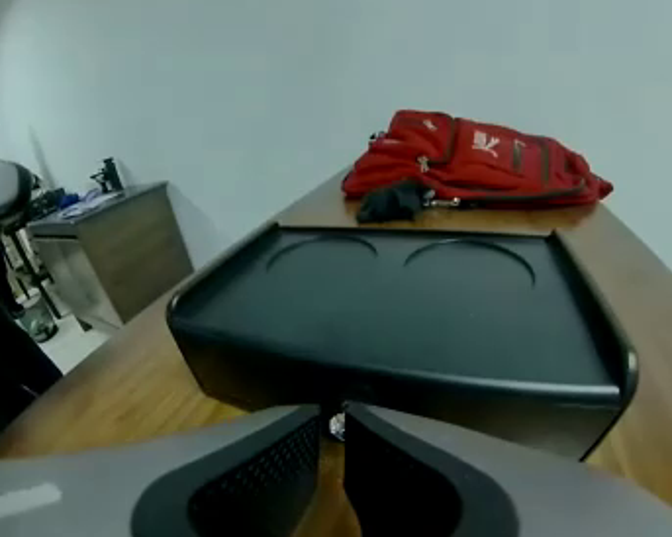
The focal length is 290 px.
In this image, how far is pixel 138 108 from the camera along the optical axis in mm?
1095

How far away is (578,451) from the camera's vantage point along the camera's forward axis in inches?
4.19

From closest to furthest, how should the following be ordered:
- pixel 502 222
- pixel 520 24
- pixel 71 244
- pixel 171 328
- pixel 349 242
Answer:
1. pixel 171 328
2. pixel 349 242
3. pixel 502 222
4. pixel 520 24
5. pixel 71 244

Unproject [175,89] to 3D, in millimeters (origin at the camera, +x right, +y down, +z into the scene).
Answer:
(-638, -717, 987)

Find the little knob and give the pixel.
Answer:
(336, 424)

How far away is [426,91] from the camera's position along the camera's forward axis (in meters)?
0.725

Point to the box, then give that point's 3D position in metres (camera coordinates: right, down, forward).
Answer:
[406,314], at (0.037, 0.024, 0.154)

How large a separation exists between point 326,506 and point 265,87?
41.97 inches

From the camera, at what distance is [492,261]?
18.4 cm

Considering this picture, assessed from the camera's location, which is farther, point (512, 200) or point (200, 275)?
point (512, 200)

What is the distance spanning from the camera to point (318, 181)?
3.256 feet

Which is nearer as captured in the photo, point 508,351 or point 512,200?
point 508,351

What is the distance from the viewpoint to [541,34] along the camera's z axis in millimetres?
536

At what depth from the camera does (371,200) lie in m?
0.468

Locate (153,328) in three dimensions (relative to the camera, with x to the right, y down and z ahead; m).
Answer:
(-0.194, 0.064, 0.282)

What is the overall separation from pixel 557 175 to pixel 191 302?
636 mm

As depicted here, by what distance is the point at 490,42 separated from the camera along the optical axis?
59.7 cm

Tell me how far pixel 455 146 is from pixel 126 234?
1.287m

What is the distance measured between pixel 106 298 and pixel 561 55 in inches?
69.59
